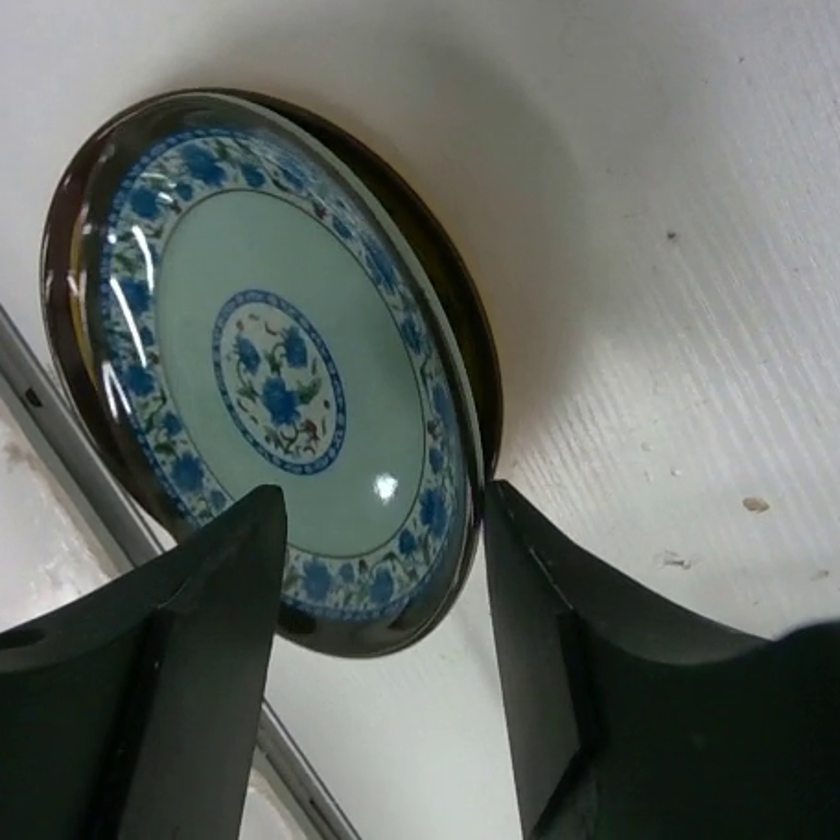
- Distance, please: fingertips to the small blue patterned plate at pixel (271, 341). (Unit: cm) Roughly is fine.
- 7 centimetres
